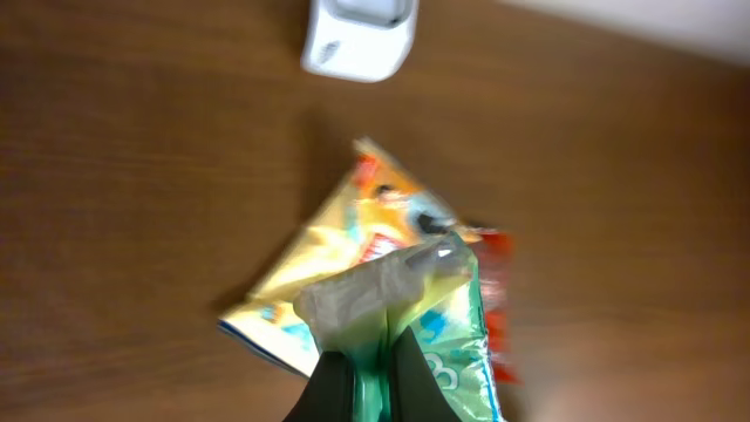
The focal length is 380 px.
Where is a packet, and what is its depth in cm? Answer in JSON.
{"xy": [381, 215], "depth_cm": 35.5}
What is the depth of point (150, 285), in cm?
32.0
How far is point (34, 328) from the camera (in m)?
0.288
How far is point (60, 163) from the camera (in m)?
0.307
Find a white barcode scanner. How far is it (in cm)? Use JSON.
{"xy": [360, 31], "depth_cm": 35.4}
